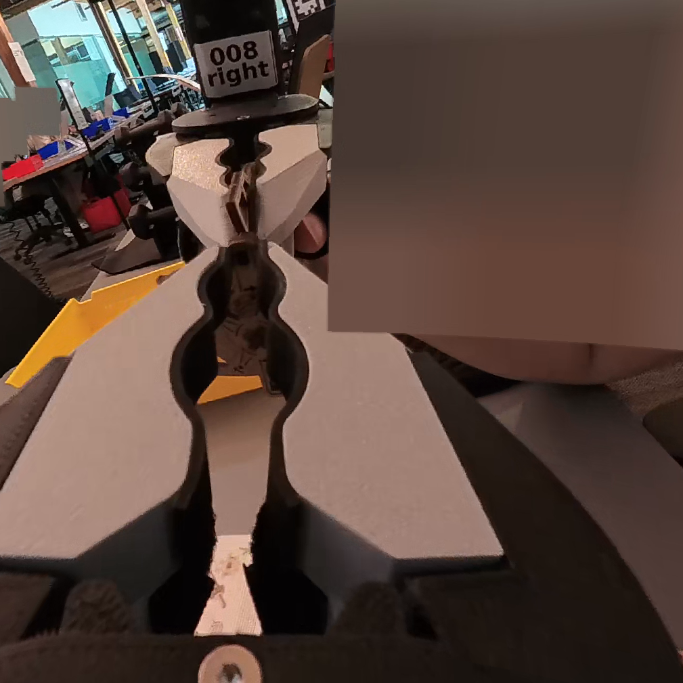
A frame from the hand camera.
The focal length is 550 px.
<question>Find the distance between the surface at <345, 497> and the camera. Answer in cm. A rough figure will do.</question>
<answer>Around 7 centimetres.</answer>
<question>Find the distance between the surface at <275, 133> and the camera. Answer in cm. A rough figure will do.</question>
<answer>Around 23 centimetres.</answer>
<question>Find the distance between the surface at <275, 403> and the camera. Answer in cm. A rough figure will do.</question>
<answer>Around 57 centimetres.</answer>
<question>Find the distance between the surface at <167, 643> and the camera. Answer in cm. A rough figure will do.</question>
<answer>Around 5 centimetres.</answer>
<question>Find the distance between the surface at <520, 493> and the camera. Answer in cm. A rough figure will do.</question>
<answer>Around 8 centimetres.</answer>
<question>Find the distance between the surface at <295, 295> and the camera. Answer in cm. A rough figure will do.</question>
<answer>Around 11 centimetres.</answer>
